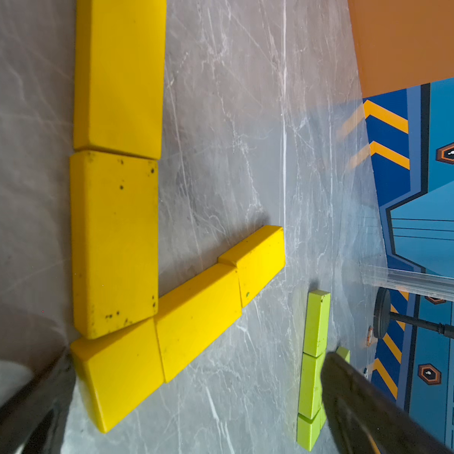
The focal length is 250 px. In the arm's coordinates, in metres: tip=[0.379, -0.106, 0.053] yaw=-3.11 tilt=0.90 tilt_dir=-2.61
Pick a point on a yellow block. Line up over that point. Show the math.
Yellow block: pixel (113, 182)
Where the gripper would land: (162, 345)
Gap right in the image ≈ -0.021 m
Gap up in the image ≈ 0.064 m
Image right, in the arm's axes = (cos(yaw), sin(yaw)) = (cos(-3.11), sin(-3.11)) = (-1.000, -0.032)
Image up, in the arm's axes = (-sin(yaw), cos(yaw)) = (0.032, -1.000)
Move = gap right × image right + gap up × image up = -0.021 × (-1.000, -0.032) + 0.064 × (0.032, -1.000) = (0.023, -0.063) m
Target = tip + move = (0.379, -0.106) + (0.023, -0.063) = (0.402, -0.169) m
Length of the move = √(0.023² + (-0.063)²) = 0.067 m
Lined up before moving (within 0.02 m)? 0.067 ≥ 0.02, so no
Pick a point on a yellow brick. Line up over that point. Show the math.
Yellow brick: pixel (118, 367)
Where the gripper would land: (162, 345)
Gap right in the image ≈ -0.021 m
Gap up in the image ≈ 0.000 m
Image right, in the arm's axes = (cos(yaw), sin(yaw)) = (cos(-3.11), sin(-3.11)) = (-1.000, -0.032)
Image up, in the arm's axes = (-sin(yaw), cos(yaw)) = (0.032, -1.000)
Move = gap right × image right + gap up × image up = -0.021 × (-1.000, -0.032) + 0.000 × (0.032, -1.000) = (0.021, 0.001) m
Target = tip + move = (0.379, -0.106) + (0.021, 0.001) = (0.400, -0.105) m
Length of the move = √(0.021² + 0.001²) = 0.021 m
Lined up before moving (within 0.02 m)? 0.021 ≥ 0.02, so no
